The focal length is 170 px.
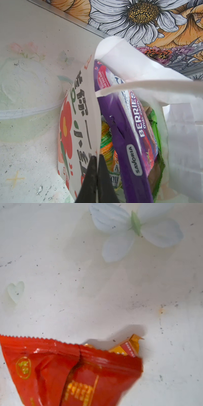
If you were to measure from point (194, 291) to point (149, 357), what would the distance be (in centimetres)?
8.1

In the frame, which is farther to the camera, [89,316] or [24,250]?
[24,250]

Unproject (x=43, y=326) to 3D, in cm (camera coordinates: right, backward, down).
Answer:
(-8.5, -23.5, 3.0)

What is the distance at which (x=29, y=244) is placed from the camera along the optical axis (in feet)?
0.865

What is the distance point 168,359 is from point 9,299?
0.237 metres

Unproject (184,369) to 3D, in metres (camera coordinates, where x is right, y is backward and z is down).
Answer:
(0.086, -0.197, 0.067)

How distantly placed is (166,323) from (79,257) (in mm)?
135

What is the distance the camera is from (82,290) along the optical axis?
0.767 ft

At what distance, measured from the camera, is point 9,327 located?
0.246m

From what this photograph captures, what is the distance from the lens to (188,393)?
0.192 metres

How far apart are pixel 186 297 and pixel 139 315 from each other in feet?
0.162

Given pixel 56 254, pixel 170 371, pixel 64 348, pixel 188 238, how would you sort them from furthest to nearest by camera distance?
1. pixel 56 254
2. pixel 188 238
3. pixel 170 371
4. pixel 64 348

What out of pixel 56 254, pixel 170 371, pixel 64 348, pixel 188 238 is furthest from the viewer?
pixel 56 254

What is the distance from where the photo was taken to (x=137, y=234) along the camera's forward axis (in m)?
0.233

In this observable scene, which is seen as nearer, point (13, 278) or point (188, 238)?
point (188, 238)

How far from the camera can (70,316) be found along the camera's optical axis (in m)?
0.230

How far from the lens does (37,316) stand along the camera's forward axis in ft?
0.787

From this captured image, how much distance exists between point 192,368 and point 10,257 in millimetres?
290

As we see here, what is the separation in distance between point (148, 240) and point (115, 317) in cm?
9.2

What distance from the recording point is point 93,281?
9.18 inches

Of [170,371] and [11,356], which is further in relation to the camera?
[170,371]

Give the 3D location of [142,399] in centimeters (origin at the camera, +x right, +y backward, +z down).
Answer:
(4.6, -19.7, 10.3)

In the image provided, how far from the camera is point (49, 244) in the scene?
0.256 metres
